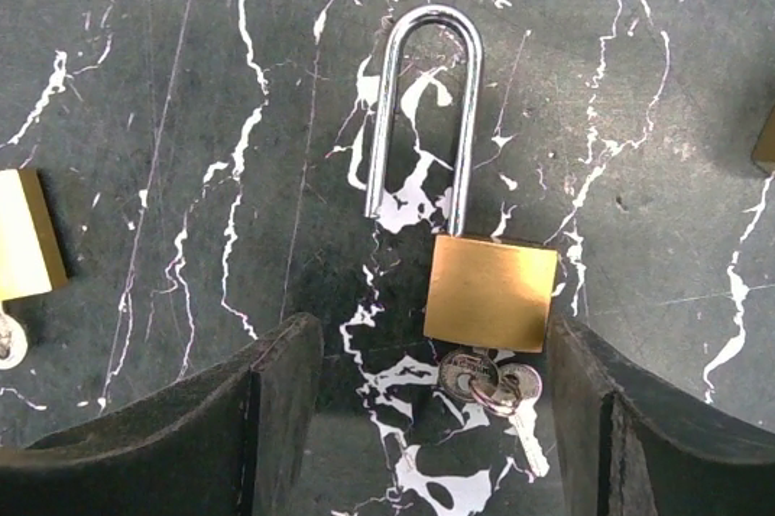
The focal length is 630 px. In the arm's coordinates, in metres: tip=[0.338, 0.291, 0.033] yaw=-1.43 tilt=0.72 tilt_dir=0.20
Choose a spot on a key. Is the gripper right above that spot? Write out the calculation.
Key: pixel (472, 375)
Going straight down, the gripper lands at: (432, 324)
Offset right in the image ≈ 0.010 m
Offset up in the image ≈ -0.016 m
Image right, in the arm's axes = (cos(yaw), sin(yaw)) = (cos(-1.43), sin(-1.43)) = (0.140, -0.990)
Image up, in the arm's axes = (-sin(yaw), cos(yaw)) = (0.990, 0.140)
Move = offset right × image right + offset up × image up = 0.010 × (0.140, -0.990) + (-0.016) × (0.990, 0.140) = (-0.014, -0.012) m
Target = tip + move = (0.338, 0.291) + (-0.014, -0.012) = (0.324, 0.279) m
Distance to move = √((-0.014)² + (-0.012)²) = 0.018 m
Lined up (within 0.02 m)? 0.018 < 0.02, so yes
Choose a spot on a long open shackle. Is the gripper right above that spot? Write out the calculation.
Long open shackle: pixel (490, 292)
Going straight down, the gripper lands at: (432, 324)
Offset right in the image ≈ 0.014 m
Offset up in the image ≈ 0.008 m
Image right, in the arm's axes = (cos(yaw), sin(yaw)) = (cos(-1.43), sin(-1.43)) = (0.140, -0.990)
Image up, in the arm's axes = (-sin(yaw), cos(yaw)) = (0.990, 0.140)
Move = offset right × image right + offset up × image up = 0.014 × (0.140, -0.990) + 0.008 × (0.990, 0.140) = (0.010, -0.013) m
Target = tip + move = (0.338, 0.291) + (0.010, -0.013) = (0.348, 0.278) m
Distance to move = √(0.010² + (-0.013)²) = 0.016 m
Lined up (within 0.02 m)? 0.016 < 0.02, so yes
